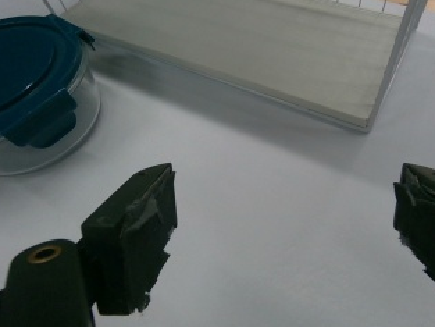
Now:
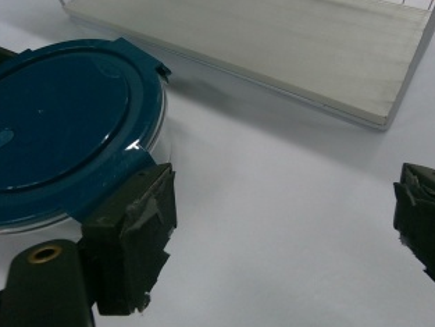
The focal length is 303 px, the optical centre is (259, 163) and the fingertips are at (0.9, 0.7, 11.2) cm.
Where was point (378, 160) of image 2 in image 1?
[362, 162]
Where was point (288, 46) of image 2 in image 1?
[272, 53]
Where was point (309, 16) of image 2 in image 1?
[293, 24]
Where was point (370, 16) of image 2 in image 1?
[352, 23]
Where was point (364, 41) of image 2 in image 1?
[346, 47]
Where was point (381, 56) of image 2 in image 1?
[362, 62]
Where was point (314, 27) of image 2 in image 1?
[298, 34]
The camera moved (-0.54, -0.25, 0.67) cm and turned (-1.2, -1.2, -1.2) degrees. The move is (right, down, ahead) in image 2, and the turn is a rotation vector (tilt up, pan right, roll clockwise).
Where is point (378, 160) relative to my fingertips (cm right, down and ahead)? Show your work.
Same point in image 1: (362, 162)
Lens distortion: small
With the camera's turn undone = (362, 162) rotated by (1.2, 1.2, 1.2) degrees = (369, 158)
Parallax in x = 369 - 378 = -9 px, too small to triangulate
Depth ≈ 23.0 cm
Right of the camera = (x - centre x) × depth / focal length = (378 - 259) × 23.0 / 303 = 9.0 cm
Down from the camera = (y - centre y) × depth / focal length = (160 - 163) × 23.0 / 303 = -0.2 cm
From the fingertips = (right, down, depth) - fingertips = (9.0, -0.2, 23.0) - (0.9, 0.7, 11.2) = (8.1, -0.9, 11.8) cm
Between the fingers? no
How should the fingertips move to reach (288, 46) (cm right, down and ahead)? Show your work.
Same point in image 1: (272, 53)
Lens distortion: small
With the camera's turn undone = (272, 53) rotated by (1.2, 1.2, 1.2) degrees = (281, 46)
Parallax in x = 281 - 288 = -7 px, too small to triangulate
Depth ≈ 28.5 cm
Right of the camera = (x - centre x) × depth / focal length = (288 - 259) × 28.5 / 303 = 2.7 cm
Down from the camera = (y - centre y) × depth / focal length = (46 - 163) × 28.5 / 303 = -11.0 cm
From the fingertips = (right, down, depth) - fingertips = (2.7, -11.0, 28.5) - (0.9, 0.7, 11.2) = (1.8, -11.7, 17.3) cm
Between the fingers? no
